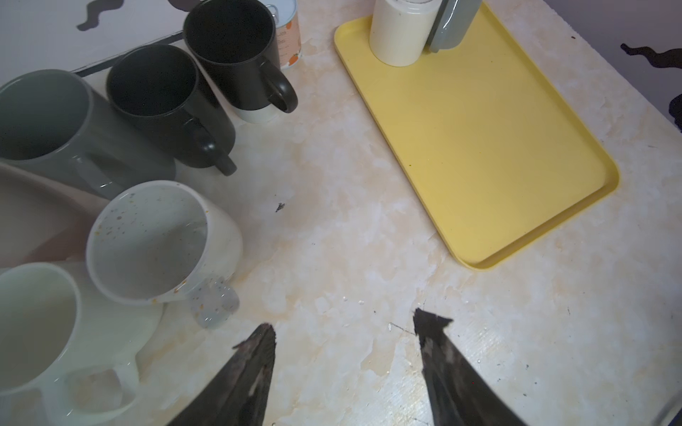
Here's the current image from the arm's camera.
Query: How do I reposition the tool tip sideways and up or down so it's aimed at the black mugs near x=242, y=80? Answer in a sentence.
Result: You'd go 102 millimeters left and 83 millimeters up.
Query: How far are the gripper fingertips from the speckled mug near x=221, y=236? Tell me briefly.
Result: Looks like 157 millimeters.
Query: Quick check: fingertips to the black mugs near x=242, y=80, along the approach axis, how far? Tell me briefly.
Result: About 209 millimeters, forward only.
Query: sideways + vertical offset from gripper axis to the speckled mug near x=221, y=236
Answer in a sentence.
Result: Go 105 millimeters left and 30 millimeters down.
